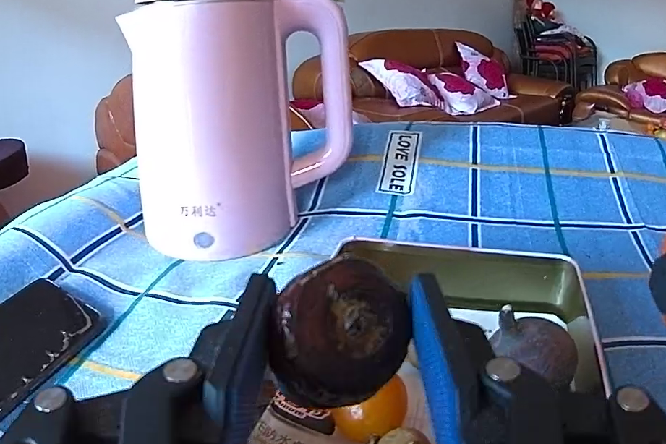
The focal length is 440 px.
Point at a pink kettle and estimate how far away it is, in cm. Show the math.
Location: (219, 177)
Edges: (135, 131), (350, 103)
Size in the image = sqrt((350 - 135)**2 + (131 - 103)**2) = 217 px
Actual size ~ 18.0 cm
Depth = focal length * actual size / size in the image = 440 * 18.0 / 217 = 36.5 cm
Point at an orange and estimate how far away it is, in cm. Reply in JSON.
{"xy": [364, 421], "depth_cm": 17.1}
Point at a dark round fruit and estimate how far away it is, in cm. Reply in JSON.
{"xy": [340, 334], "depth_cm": 10.1}
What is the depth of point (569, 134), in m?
0.46
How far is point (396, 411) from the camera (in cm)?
17.4
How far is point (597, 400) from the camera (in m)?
0.07
